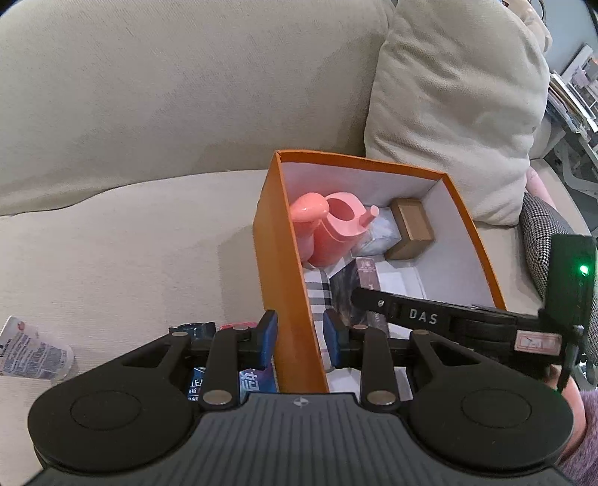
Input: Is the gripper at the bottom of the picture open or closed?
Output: It is open.
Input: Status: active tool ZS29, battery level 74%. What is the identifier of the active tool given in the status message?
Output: ZS29
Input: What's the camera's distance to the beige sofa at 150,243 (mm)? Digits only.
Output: 276
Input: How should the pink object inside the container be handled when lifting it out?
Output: It should be grasped gently and lifted straight up so that it clears the sides of the container.
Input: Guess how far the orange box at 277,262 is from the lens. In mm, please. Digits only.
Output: 229
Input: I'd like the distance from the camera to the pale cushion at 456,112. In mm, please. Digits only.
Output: 314
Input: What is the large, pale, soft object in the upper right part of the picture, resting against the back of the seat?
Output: It is a beige cushion.
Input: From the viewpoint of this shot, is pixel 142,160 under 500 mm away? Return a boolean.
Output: True
